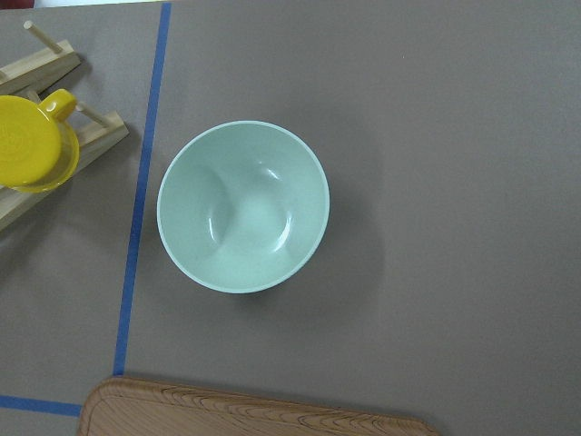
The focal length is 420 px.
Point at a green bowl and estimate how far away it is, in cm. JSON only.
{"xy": [242, 199], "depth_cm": 37.1}
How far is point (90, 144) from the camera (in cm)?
38.4
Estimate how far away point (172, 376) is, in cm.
35.7
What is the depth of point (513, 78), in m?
0.368
